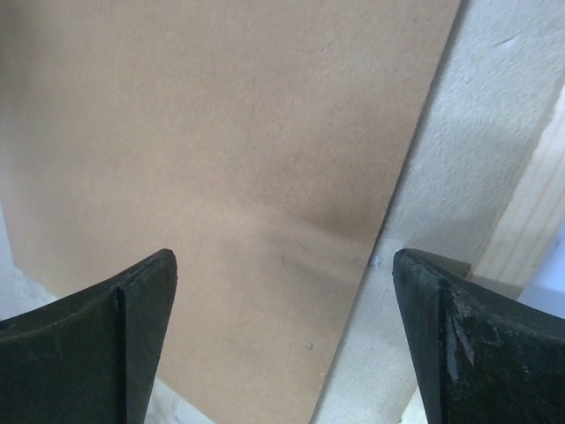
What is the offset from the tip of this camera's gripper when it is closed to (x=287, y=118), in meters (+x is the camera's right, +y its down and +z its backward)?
(0.001, -0.056, -0.008)

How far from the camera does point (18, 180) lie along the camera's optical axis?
0.304 metres

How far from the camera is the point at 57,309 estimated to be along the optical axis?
0.291ft

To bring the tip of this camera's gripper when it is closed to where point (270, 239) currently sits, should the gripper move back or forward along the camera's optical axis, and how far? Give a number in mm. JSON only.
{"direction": "forward", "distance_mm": 35}

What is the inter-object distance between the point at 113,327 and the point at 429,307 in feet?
0.292

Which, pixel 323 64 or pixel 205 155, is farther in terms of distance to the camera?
pixel 205 155

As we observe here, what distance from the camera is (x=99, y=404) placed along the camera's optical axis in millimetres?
89

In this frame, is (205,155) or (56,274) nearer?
(205,155)

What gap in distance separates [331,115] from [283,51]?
31mm

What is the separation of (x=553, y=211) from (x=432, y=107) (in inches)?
1.98

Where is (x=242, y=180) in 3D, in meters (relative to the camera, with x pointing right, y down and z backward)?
(-0.019, -0.015, -0.182)

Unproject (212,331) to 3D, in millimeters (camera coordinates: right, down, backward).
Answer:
(-43, 73, -235)

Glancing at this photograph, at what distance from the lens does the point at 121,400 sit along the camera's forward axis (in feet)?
0.330

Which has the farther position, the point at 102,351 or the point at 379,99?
the point at 379,99

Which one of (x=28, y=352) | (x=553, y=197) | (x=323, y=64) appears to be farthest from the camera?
(x=323, y=64)

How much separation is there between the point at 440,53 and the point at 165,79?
0.412ft

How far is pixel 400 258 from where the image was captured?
143 mm

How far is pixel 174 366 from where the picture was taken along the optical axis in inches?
10.76

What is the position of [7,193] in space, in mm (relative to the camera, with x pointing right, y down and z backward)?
(-230, -15, -322)

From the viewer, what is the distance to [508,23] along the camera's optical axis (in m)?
0.108

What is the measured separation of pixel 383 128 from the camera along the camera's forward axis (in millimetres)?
138

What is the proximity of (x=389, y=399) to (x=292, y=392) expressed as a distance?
0.193 feet

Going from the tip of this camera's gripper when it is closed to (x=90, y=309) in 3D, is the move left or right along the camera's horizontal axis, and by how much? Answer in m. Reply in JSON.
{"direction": "left", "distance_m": 0.045}

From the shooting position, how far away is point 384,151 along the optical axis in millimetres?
141

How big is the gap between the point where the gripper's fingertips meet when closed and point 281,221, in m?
0.031

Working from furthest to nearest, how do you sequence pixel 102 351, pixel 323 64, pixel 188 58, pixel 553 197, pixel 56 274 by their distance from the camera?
pixel 56 274, pixel 188 58, pixel 323 64, pixel 553 197, pixel 102 351

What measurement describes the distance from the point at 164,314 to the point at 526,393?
0.357ft
